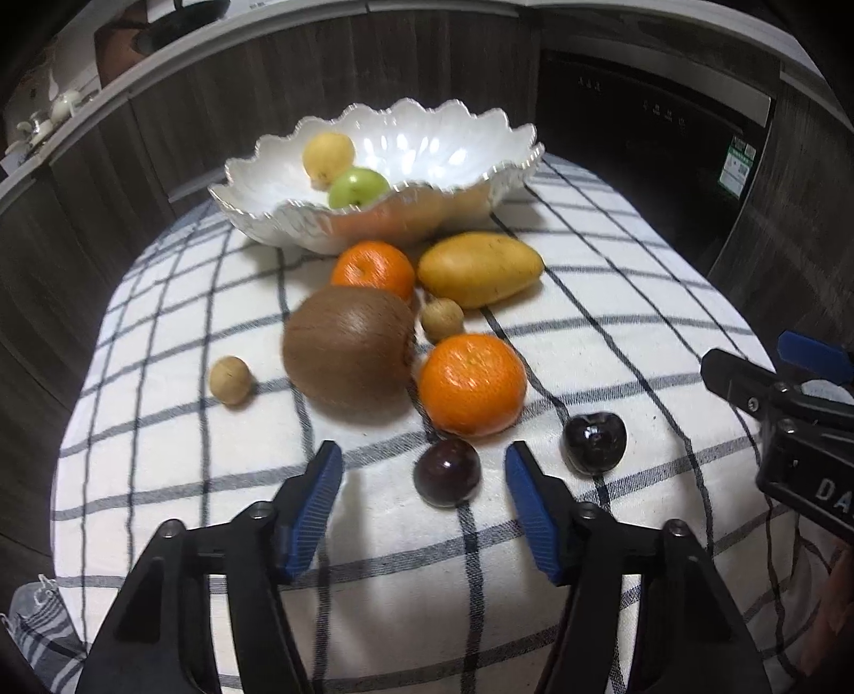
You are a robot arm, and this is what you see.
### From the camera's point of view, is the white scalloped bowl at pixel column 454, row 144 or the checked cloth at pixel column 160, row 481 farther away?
The white scalloped bowl is the more distant one.

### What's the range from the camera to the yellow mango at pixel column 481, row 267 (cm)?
17.0 cm.

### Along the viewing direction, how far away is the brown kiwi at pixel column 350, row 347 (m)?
Looks like 0.125 m.

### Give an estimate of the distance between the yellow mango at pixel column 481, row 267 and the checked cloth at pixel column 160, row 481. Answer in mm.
It's about 217 mm.

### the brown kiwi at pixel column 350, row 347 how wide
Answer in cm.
roughly 5.7 cm

